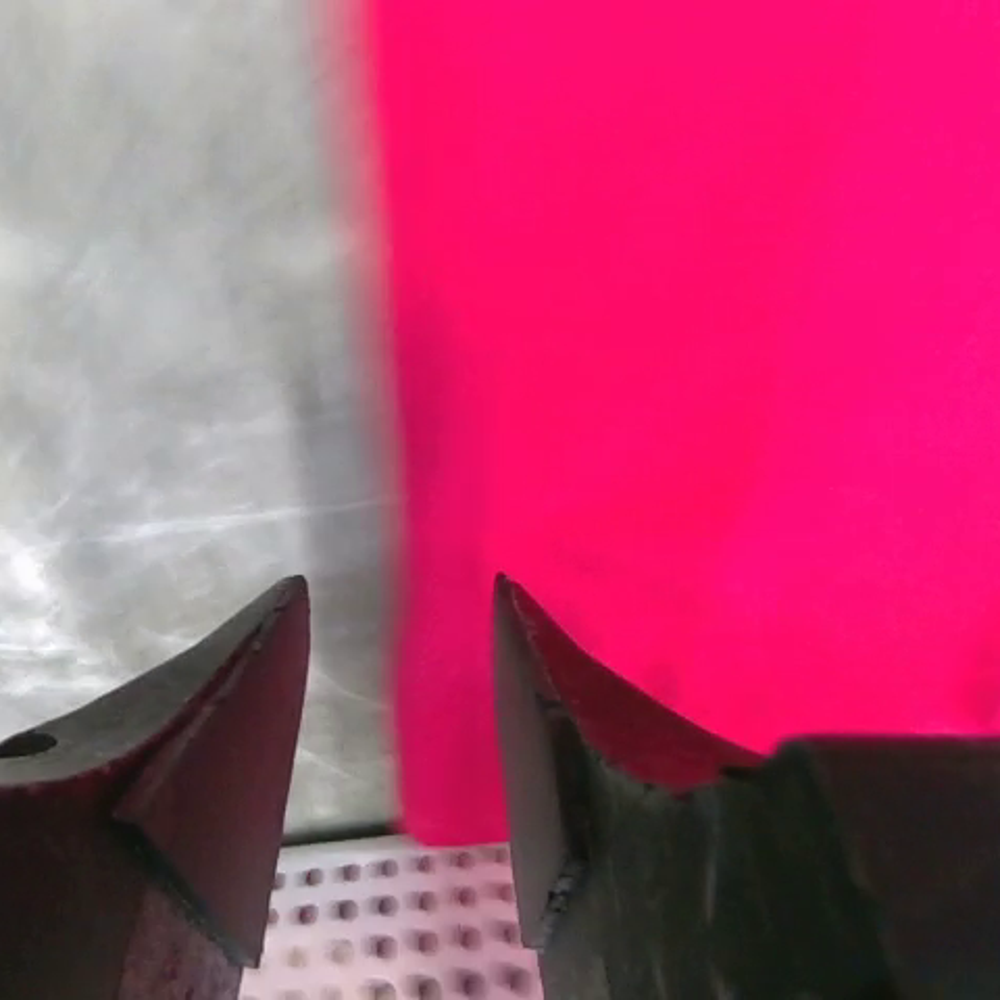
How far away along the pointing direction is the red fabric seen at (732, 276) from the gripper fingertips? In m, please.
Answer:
0.035m
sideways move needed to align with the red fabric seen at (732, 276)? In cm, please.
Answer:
right by 5.6cm
